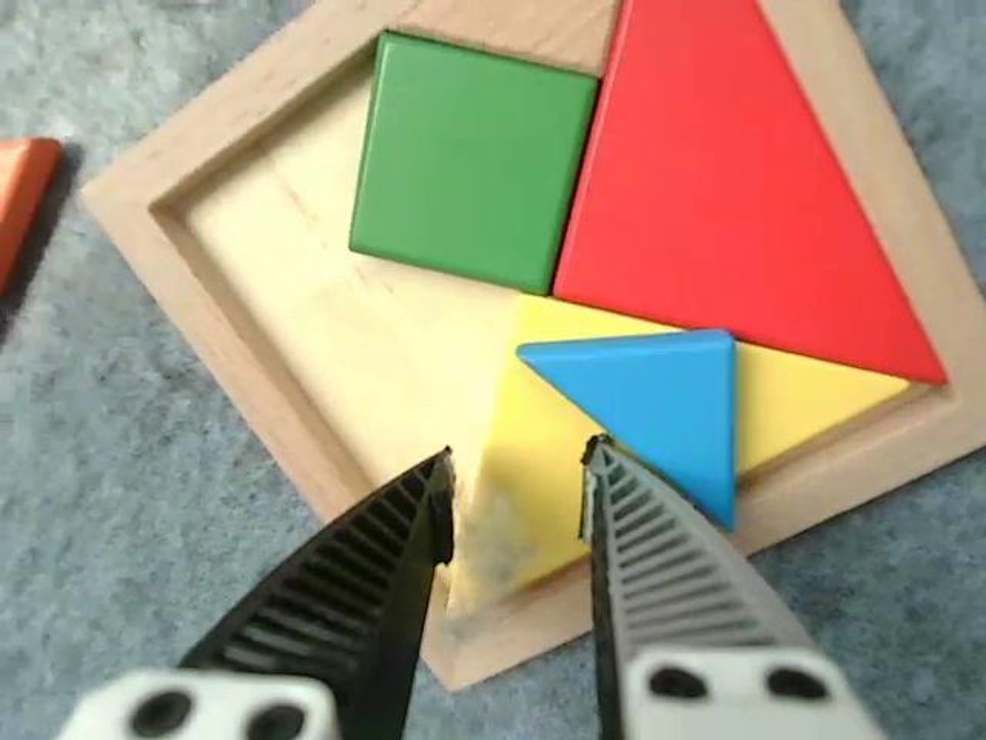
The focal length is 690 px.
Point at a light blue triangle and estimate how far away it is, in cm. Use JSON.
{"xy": [657, 401], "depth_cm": 11.5}
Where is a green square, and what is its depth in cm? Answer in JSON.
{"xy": [470, 162], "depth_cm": 11.2}
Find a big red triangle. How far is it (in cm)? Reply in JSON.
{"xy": [738, 199], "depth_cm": 11.0}
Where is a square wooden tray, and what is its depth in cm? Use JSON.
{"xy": [171, 162], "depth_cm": 11.9}
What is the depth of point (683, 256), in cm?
11.4
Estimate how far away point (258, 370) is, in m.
0.128
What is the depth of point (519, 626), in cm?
13.8
